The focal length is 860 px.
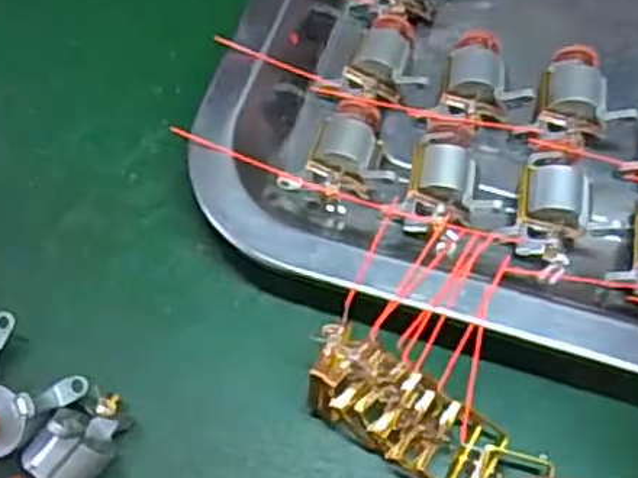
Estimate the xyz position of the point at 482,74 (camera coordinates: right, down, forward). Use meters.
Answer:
(0.046, -0.047, 0.243)

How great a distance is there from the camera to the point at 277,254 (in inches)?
8.51

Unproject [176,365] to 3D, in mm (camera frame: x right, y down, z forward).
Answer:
(-37, 33, 222)

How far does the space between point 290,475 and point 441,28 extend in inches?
5.84

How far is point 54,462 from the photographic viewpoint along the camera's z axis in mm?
191

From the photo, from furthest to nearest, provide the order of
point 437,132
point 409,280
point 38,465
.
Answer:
point 437,132 → point 409,280 → point 38,465

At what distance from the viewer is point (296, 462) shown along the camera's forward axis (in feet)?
0.690

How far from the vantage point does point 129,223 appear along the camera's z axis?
0.798 feet

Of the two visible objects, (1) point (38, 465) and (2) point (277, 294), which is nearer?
(1) point (38, 465)

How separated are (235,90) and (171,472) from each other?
104 millimetres

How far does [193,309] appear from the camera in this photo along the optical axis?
0.230 m

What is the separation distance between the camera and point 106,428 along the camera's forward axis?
0.204 metres

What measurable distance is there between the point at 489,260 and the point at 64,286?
0.118 meters

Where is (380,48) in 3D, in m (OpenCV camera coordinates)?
(0.018, -0.056, 0.252)

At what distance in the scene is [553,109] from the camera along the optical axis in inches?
9.46

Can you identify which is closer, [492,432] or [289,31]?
[492,432]

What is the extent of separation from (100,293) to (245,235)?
45mm

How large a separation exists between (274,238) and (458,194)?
51 mm

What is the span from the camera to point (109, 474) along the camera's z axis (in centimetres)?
20.9

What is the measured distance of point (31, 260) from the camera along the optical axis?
0.239m

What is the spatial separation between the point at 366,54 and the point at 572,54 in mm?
60

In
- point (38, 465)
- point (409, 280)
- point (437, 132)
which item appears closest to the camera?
point (38, 465)

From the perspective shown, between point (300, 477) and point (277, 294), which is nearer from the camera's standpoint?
point (300, 477)
